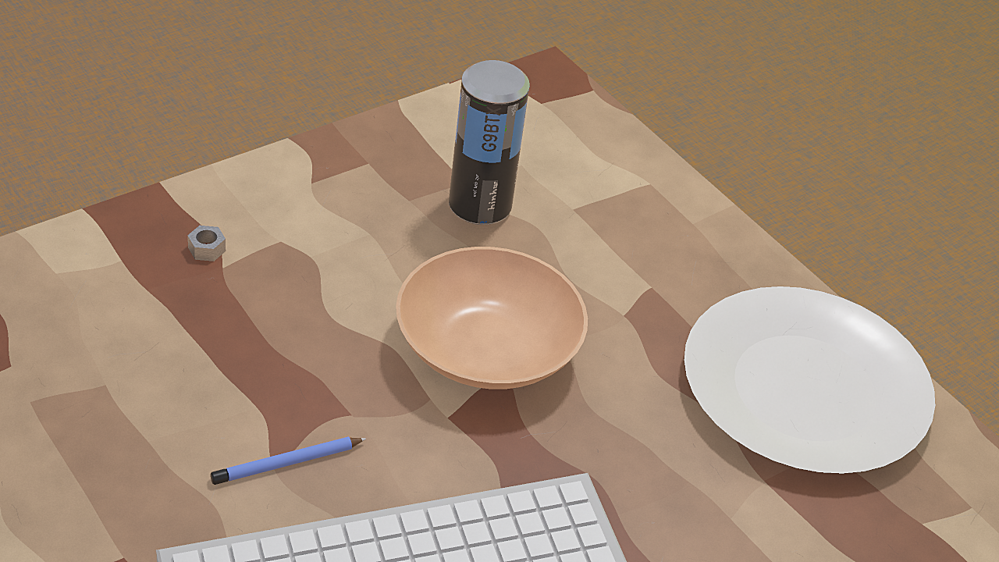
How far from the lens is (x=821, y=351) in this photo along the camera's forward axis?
1.27 metres

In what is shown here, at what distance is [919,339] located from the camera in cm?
258.2

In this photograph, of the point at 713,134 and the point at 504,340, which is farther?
the point at 713,134

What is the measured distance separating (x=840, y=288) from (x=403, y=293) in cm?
156.5

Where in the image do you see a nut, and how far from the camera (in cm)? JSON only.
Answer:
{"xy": [206, 236], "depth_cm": 128.4}

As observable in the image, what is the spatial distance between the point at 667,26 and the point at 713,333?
197.1cm

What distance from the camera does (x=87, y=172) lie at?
266.3cm

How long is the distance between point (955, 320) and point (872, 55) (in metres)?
0.72

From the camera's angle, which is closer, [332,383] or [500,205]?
[332,383]

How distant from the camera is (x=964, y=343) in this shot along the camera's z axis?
2586mm

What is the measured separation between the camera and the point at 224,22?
3003 millimetres

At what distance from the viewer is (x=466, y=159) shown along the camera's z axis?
1.29 meters

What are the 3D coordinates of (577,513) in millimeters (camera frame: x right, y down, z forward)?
(54, 159, 1108)

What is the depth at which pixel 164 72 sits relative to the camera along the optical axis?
9.433ft

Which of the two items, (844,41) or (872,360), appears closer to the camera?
(872,360)

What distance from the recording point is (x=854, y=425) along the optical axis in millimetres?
1212

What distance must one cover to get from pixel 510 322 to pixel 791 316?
22.3 cm

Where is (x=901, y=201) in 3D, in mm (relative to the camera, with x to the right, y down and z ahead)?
(701, -138, 2829)

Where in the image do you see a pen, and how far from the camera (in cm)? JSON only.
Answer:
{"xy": [284, 460], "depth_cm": 112.7}
